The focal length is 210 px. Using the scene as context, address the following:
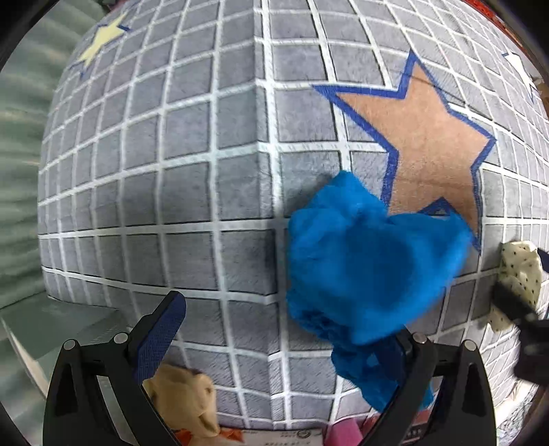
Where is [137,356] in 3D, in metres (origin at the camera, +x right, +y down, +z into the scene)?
(-0.048, 0.044, 0.055)

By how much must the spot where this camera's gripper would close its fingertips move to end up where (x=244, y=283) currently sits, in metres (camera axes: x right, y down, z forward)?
(-0.017, 0.000, 0.013)

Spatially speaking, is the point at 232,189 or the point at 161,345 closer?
the point at 161,345

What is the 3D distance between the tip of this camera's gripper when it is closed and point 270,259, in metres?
0.02

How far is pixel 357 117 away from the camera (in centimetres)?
12.0

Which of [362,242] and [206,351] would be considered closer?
[362,242]

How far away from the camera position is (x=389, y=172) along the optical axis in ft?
0.40

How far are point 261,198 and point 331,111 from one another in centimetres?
7.8

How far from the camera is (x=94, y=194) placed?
0.507 feet

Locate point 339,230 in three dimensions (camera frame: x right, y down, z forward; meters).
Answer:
(0.034, -0.002, 0.100)

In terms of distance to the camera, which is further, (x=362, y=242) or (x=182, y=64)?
(x=182, y=64)

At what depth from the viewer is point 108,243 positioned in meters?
0.16

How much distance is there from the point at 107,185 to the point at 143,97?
0.09 metres

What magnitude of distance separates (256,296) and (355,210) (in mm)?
88

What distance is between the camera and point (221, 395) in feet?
0.53

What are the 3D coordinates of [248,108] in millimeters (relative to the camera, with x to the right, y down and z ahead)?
(-14, -87, 129)

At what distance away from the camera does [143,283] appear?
0.16 meters

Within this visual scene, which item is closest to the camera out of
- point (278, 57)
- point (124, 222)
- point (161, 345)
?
point (161, 345)

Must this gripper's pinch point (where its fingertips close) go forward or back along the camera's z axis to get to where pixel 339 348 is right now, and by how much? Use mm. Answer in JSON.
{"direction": "back", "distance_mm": 36}

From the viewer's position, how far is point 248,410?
160 millimetres

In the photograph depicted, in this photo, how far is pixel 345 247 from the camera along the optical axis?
9.3 centimetres

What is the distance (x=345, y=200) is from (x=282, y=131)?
64mm

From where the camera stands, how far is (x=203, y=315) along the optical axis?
151 millimetres

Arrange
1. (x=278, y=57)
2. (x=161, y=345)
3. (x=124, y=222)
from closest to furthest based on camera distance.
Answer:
(x=161, y=345) → (x=278, y=57) → (x=124, y=222)

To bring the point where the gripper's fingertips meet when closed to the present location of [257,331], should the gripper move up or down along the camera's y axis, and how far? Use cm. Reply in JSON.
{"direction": "down", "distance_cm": 3.9}

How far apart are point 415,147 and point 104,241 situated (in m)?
0.28

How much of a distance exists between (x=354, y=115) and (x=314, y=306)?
0.12m
